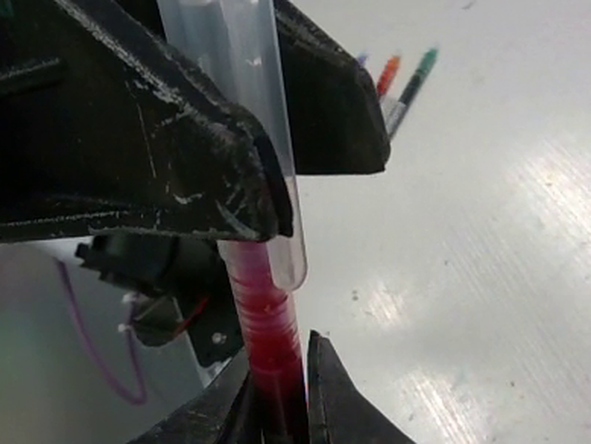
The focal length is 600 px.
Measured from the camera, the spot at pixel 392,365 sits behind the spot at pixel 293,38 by 15.7 inches.
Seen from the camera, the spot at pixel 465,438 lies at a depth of 16.7 inches.
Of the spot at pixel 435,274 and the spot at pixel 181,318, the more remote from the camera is the spot at pixel 181,318.
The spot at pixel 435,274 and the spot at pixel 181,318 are 10.3 inches apart.
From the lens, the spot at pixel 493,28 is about 20.8 inches away.
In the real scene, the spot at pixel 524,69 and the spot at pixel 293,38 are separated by 18.8 inches, point to point.
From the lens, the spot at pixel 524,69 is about 19.7 inches away.
